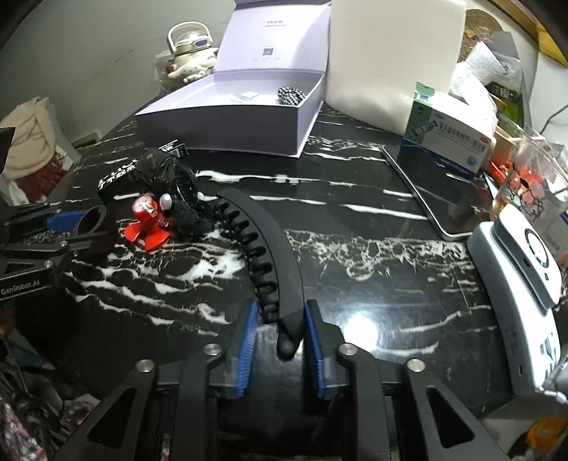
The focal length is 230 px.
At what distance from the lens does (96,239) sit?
137mm

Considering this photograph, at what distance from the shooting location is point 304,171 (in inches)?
8.53

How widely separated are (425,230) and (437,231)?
0.043 feet

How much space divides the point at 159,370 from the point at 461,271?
0.678ft

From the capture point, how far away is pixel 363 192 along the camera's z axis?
0.197 metres

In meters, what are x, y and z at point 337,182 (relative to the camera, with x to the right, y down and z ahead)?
(0.050, -0.045, 0.205)

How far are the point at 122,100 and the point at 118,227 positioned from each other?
820mm

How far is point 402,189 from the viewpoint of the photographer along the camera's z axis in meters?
0.204

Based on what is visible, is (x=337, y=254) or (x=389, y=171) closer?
(x=337, y=254)

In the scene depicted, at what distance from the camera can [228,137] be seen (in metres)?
0.233

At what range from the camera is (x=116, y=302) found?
0.126 metres

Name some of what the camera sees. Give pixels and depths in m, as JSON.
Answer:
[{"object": "medicine box", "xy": [447, 142], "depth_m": 0.221}, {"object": "tablet", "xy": [436, 193], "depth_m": 0.193}, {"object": "long black toothed hair clip", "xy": [270, 252], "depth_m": 0.132}]

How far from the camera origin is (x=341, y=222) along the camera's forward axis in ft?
0.568

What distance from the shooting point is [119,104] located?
2.024 ft

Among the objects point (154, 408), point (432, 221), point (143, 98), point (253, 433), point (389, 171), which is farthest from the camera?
point (143, 98)

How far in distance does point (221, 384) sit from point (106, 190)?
24.1 cm

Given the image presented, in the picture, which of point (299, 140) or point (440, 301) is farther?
point (299, 140)

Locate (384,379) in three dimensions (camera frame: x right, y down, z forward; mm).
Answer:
(35, 51, 61)
